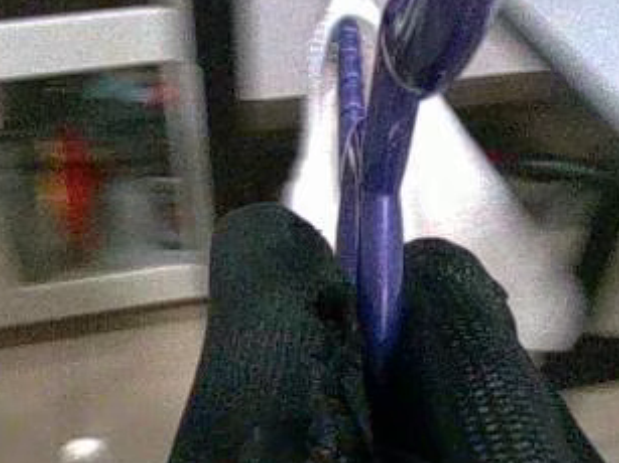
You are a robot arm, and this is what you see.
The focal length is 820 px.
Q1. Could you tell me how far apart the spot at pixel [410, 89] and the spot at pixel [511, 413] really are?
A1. approximately 1.1 in

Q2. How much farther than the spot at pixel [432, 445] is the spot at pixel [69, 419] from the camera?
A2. approximately 36.2 in

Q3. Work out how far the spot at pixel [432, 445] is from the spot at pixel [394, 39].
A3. approximately 1.3 in

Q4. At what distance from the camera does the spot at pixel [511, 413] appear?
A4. approximately 2.5 in

